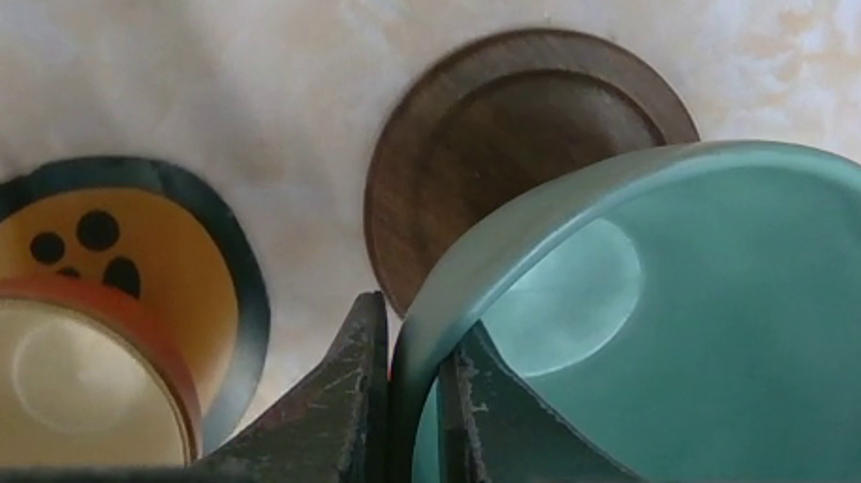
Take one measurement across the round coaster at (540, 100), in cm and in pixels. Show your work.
Actual size ≈ 8.0 cm
Edge pixels: (365, 219), (638, 59)
Size in the image = √((638 − 365)² + (219 − 59)²) = 316 px
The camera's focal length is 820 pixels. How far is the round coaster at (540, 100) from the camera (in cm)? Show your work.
Distance = focal length × actual size ÷ size in the image = 820 × 8.0 ÷ 316 = 20.8 cm
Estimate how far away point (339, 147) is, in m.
0.201
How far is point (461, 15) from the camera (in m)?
0.202
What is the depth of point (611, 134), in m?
0.206
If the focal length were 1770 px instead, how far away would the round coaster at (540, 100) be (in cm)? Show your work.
Distance = focal length × actual size ÷ size in the image = 1770 × 8.0 ÷ 316 = 44.8 cm
